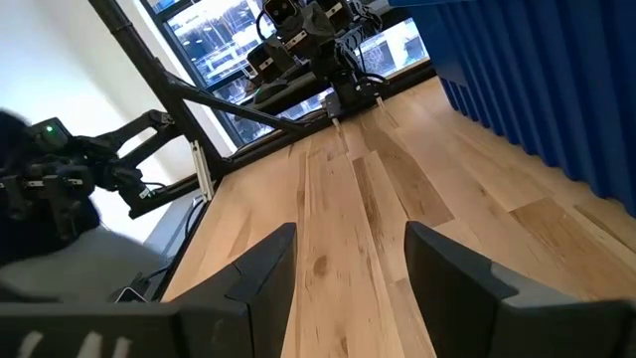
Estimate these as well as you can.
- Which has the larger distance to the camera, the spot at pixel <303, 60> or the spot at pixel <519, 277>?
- the spot at pixel <303, 60>
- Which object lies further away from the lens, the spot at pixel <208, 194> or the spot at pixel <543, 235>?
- the spot at pixel <208, 194>
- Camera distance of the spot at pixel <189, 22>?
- 3333 mm
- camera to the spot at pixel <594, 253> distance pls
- 240 mm
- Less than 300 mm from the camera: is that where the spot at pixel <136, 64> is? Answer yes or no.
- no
